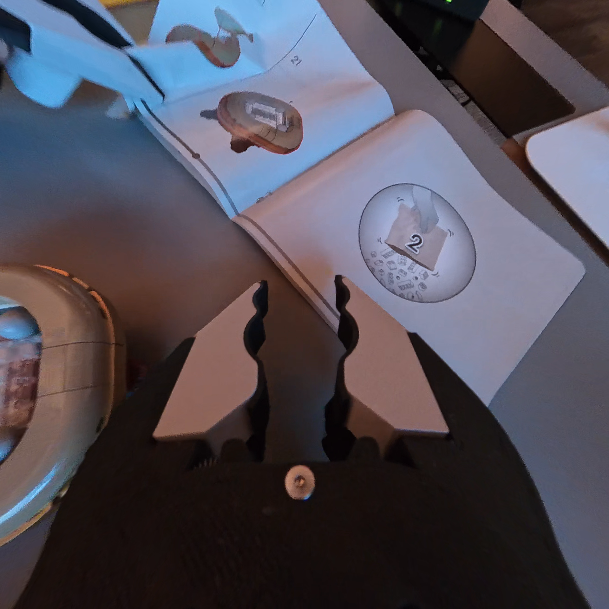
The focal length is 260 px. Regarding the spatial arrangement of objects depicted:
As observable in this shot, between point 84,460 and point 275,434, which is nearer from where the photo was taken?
point 84,460

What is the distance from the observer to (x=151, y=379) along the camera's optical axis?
7.6 centimetres

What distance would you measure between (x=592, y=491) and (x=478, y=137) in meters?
0.264

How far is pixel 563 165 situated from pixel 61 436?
36.6 centimetres

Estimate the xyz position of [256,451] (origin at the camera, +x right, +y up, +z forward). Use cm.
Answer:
(-2.5, -7.5, 13.0)

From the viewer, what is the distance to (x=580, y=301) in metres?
0.180

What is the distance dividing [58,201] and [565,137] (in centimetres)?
40.9

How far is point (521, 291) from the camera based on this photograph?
0.582 feet

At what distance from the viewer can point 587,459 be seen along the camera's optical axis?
0.146 meters

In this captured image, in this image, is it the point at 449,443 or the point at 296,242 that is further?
the point at 296,242

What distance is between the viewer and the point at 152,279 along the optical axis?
0.508ft

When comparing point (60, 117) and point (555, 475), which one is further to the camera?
point (60, 117)

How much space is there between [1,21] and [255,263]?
15.6 cm

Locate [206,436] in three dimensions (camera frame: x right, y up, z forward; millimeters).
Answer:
(-24, -32, 62)

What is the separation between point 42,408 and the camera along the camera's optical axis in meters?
0.083

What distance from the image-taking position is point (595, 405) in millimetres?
157

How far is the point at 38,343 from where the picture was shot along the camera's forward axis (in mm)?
97
